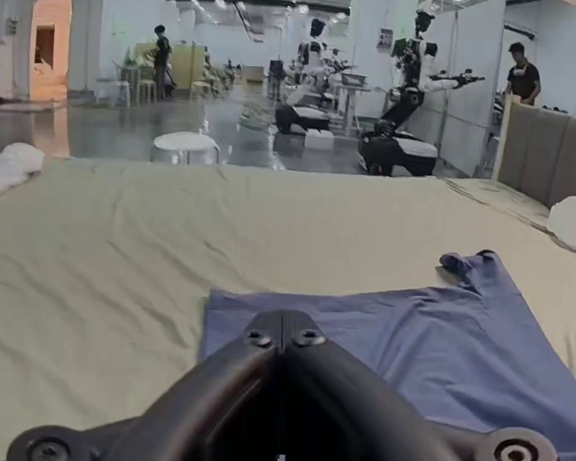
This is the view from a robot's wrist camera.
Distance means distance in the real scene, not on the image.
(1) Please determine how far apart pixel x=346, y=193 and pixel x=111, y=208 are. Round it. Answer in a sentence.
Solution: Pixel x=346, y=193 and pixel x=111, y=208 sit about 67 centimetres from each other.
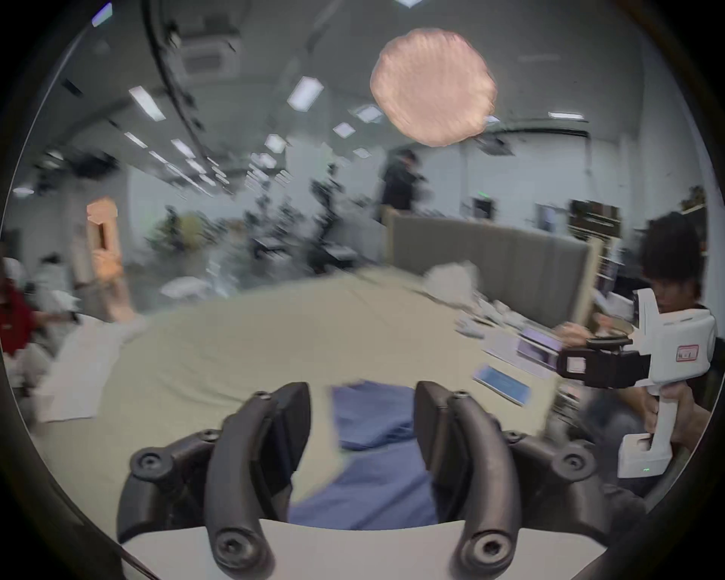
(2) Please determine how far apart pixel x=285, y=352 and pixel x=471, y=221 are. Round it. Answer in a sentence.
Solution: Pixel x=285, y=352 and pixel x=471, y=221 sit about 94 centimetres from each other.
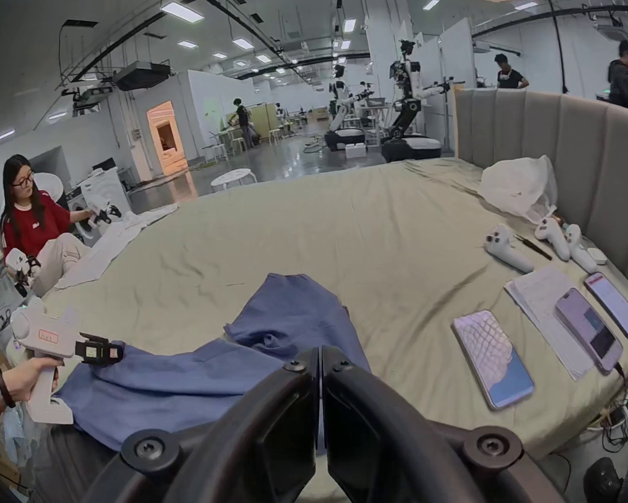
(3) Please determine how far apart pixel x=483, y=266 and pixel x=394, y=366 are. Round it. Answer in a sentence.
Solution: Pixel x=483, y=266 and pixel x=394, y=366 sit about 28 centimetres from each other.
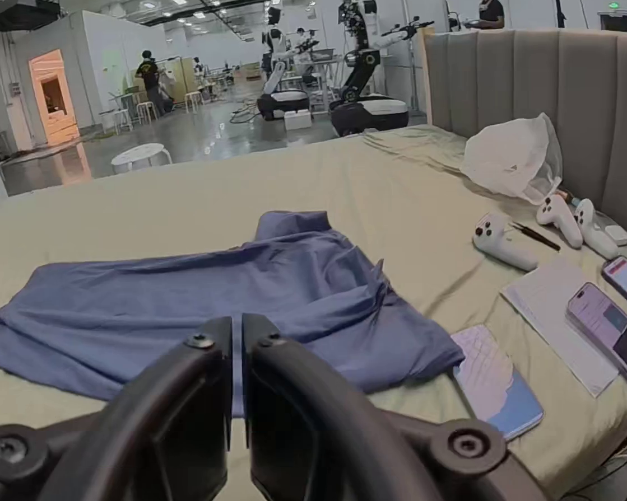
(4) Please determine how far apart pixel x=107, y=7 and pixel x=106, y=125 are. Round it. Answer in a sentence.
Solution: Pixel x=107, y=7 and pixel x=106, y=125 sit about 327 centimetres from each other.
